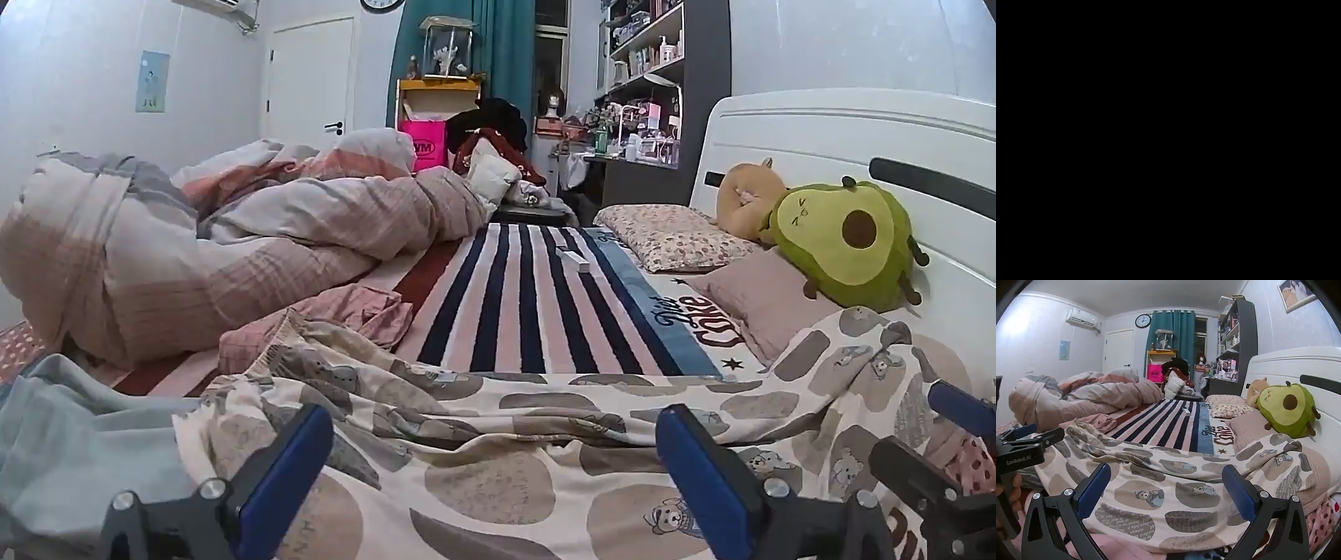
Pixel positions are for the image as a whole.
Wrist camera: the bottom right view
the depth at the surface at [1078, 406]?
(A) 61 cm
(B) 95 cm
(A) 61 cm
The pillow located at [1250, 424] is how far from the camera?
(A) 78 cm
(B) 112 cm
(C) 55 cm
(D) 159 cm
(C) 55 cm
What is the distance between the camera and the surface at [1139, 440]?
(A) 85 cm
(B) 55 cm
(B) 55 cm
